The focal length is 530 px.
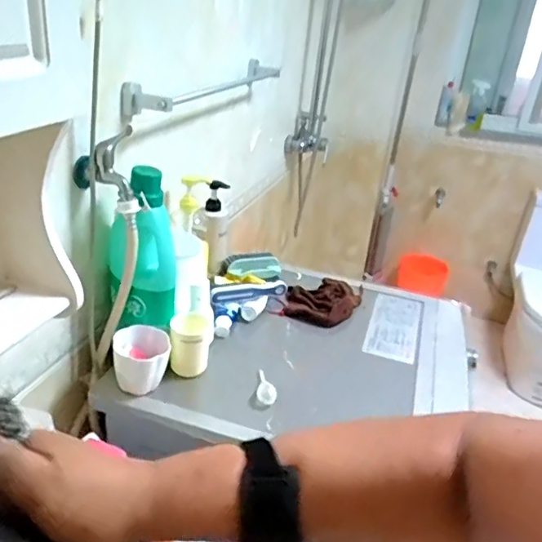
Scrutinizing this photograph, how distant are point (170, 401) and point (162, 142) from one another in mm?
819

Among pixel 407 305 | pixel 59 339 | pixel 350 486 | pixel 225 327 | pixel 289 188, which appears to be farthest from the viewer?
pixel 289 188

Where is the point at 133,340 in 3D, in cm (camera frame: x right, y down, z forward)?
(-22.7, 11.5, 88.2)

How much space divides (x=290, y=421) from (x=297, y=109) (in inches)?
52.22

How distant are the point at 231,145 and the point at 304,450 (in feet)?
4.124

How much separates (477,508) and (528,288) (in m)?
2.488

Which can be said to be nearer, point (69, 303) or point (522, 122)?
point (69, 303)

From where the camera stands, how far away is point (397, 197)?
109.09 inches

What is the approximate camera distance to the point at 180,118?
4.408ft

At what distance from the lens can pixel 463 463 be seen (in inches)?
12.20

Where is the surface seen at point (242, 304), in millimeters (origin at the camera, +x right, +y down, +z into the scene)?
(-61, 71, 1116)

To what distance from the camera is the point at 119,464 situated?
34.1cm

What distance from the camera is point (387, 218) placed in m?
2.815

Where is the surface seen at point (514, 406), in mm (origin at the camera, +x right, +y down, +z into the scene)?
(1039, 576, 2277)

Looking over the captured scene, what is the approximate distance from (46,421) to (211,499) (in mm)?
475

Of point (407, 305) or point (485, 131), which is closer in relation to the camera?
point (407, 305)

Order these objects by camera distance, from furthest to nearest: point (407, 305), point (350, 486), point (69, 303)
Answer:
point (407, 305) > point (69, 303) > point (350, 486)

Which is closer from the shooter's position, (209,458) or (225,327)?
(209,458)

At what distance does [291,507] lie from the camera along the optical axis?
32.5 cm

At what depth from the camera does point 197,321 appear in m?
0.929

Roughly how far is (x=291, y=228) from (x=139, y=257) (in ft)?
4.573

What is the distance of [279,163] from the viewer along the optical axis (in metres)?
1.970

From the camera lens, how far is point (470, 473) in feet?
1.005
